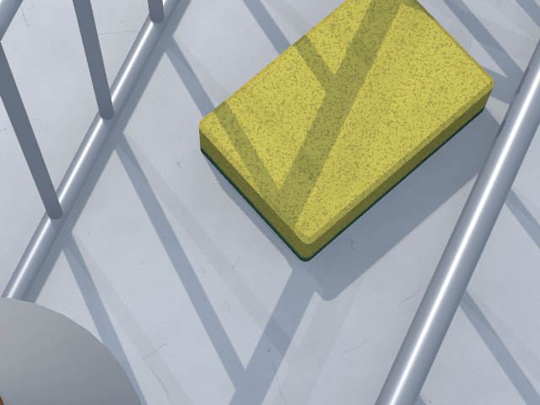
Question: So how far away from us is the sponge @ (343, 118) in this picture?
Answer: 67.9 centimetres

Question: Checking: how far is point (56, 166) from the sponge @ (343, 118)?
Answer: 12.2 centimetres

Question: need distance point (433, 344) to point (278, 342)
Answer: 21.7 centimetres

